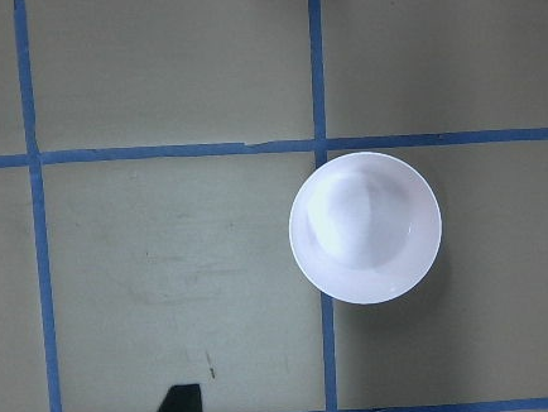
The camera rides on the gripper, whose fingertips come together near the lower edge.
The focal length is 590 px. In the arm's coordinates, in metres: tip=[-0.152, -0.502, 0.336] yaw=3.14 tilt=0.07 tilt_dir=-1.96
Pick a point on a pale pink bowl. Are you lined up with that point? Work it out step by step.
Pale pink bowl: at (365, 228)
Spot straight below the gripper: (339, 233)
Error right in the picture ≈ 0.022 m
Error up in the picture ≈ 0.004 m
Picture right, in the arm's axes = (cos(yaw), sin(yaw)) = (cos(3.14), sin(3.14)) = (-1.000, 0.002)
Picture up, in the arm's axes = (-sin(yaw), cos(yaw)) = (-0.002, -1.000)
Move = error right * picture right + error up * picture up = 0.022 * (-1.000, 0.002) + 0.004 * (-0.002, -1.000) = (-0.022, -0.004) m
Target = tip + move = (-0.152, -0.502) + (-0.022, -0.004) = (-0.174, -0.506) m
Length of the move = sqrt((-0.022)^2 + (-0.004)^2) = 0.022 m
Lined up (within 0.02 m)? 0.022 >= 0.02, so no
